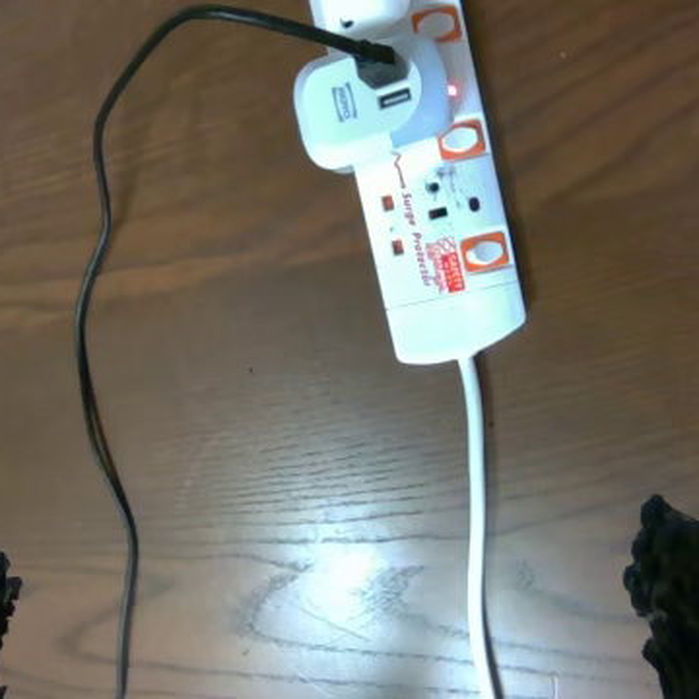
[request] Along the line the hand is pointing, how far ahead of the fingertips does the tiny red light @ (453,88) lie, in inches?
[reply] ~9.7 inches
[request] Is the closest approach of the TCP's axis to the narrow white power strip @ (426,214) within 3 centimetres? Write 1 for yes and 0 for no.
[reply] 0
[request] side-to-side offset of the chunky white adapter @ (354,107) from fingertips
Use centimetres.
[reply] right 2.5 centimetres
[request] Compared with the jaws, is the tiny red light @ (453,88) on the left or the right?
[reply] right
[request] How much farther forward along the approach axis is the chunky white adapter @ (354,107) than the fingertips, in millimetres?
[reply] ~221 millimetres
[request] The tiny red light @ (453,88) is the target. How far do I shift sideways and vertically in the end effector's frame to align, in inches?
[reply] right 2.9 inches and up 2.3 inches
